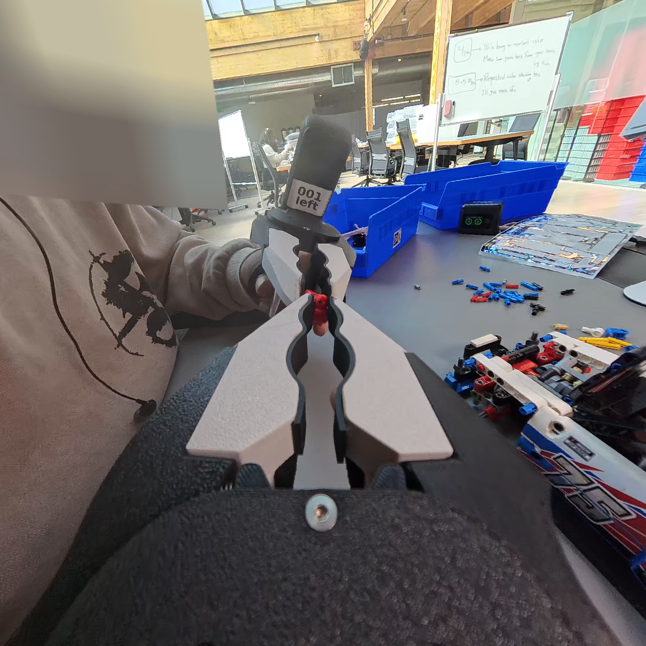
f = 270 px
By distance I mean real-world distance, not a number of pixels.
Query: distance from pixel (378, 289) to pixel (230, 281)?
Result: 8.7 inches
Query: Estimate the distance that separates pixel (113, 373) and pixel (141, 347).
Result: 1.7 inches
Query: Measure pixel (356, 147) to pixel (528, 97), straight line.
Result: 123.6 inches
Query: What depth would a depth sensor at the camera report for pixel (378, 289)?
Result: 16.6 inches
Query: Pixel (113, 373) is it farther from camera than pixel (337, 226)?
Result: no
